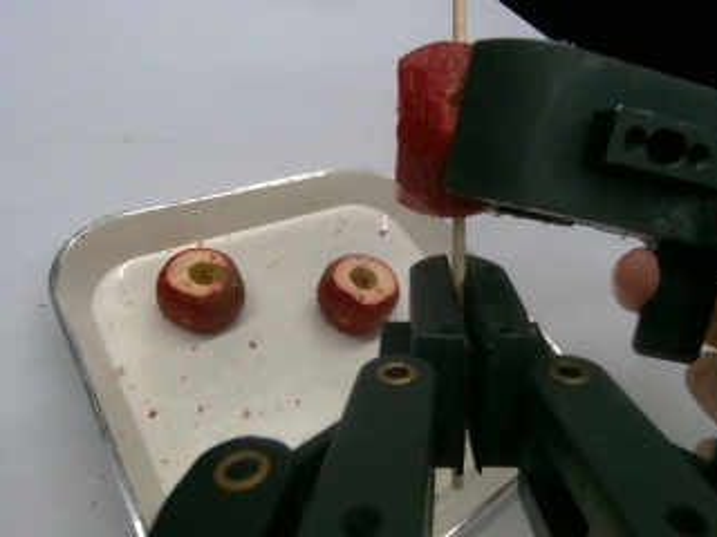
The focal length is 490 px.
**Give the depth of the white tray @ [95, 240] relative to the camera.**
Roughly 0.178 m.

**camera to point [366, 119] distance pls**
Roughly 0.302 m.

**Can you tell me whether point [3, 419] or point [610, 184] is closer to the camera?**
Point [610, 184].

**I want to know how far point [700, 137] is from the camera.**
Roughly 0.067 m.

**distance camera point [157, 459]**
Roughly 0.147 m.

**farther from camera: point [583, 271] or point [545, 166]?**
Point [583, 271].

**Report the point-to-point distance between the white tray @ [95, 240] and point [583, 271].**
Roughly 0.227 m.

